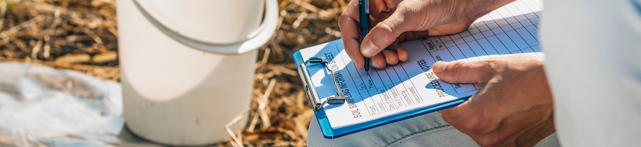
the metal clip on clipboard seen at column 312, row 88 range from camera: 63 cm
